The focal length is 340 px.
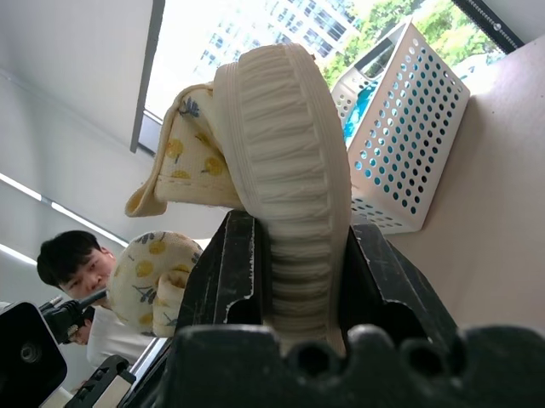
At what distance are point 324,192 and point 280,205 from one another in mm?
10

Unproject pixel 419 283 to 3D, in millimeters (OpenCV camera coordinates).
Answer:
(30, 16, 66)

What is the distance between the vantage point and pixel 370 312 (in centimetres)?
6.4

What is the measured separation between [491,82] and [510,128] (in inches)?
4.68

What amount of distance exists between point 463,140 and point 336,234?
0.43 meters

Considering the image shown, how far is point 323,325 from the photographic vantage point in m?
0.09

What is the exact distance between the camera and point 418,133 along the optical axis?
0.40 m

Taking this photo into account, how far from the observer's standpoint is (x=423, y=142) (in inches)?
15.91

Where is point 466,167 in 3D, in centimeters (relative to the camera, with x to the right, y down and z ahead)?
(23.1, -4.2, 38.9)

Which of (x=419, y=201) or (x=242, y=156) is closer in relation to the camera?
(x=242, y=156)

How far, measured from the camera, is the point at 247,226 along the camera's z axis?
7.8cm

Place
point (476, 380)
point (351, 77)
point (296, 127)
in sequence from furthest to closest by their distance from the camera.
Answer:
point (351, 77) → point (296, 127) → point (476, 380)

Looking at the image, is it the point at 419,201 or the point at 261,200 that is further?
the point at 419,201

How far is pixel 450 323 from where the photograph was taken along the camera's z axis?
0.211 ft

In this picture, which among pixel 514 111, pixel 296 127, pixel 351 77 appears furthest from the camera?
pixel 351 77

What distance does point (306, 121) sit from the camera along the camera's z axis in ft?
0.24

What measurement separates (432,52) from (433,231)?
0.23 meters

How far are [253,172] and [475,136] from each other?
42.3 centimetres

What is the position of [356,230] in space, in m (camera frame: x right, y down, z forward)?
(0.021, 0.006, 0.080)

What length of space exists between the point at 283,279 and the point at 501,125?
0.41 m

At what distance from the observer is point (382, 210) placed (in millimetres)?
374

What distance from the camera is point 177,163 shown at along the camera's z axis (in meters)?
0.10

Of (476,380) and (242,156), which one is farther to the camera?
(242,156)
